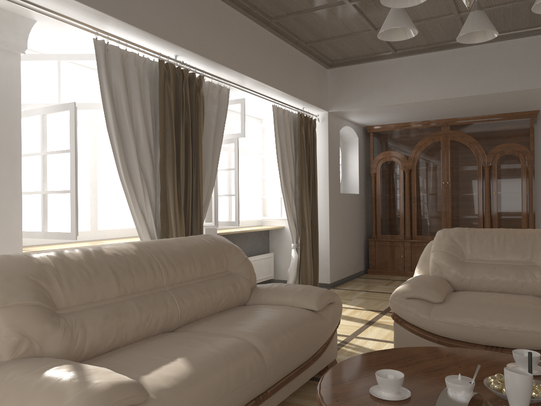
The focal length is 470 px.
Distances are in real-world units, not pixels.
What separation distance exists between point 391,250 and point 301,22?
3841 millimetres

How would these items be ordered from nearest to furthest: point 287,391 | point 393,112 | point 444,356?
point 444,356
point 287,391
point 393,112

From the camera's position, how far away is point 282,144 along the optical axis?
17.6ft

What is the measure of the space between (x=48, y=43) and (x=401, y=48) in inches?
150

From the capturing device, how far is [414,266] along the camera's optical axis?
6.94 meters

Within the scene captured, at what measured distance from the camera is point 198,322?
257cm

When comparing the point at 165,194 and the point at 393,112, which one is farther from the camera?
the point at 393,112

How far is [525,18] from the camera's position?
4.60 meters

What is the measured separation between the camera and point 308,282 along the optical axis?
5630 millimetres

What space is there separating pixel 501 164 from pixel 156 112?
16.2 ft

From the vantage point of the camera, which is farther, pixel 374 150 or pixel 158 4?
pixel 374 150

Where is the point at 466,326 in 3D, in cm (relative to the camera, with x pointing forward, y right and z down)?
(292, 122, 77)

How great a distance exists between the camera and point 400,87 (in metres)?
5.65

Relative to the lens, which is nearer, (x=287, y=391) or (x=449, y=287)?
(x=287, y=391)

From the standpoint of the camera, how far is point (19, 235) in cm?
298

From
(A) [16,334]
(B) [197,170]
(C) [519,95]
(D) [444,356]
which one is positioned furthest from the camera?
(C) [519,95]

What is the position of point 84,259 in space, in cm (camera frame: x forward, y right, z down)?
(218, -87, 26)

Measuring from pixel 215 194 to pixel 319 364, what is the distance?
7.07 ft

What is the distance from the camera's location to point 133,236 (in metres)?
4.48

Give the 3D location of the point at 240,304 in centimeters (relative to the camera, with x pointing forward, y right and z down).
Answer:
(302, -20, 65)

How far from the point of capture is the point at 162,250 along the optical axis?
8.64 feet

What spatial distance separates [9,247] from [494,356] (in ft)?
9.18

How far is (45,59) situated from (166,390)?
109 inches
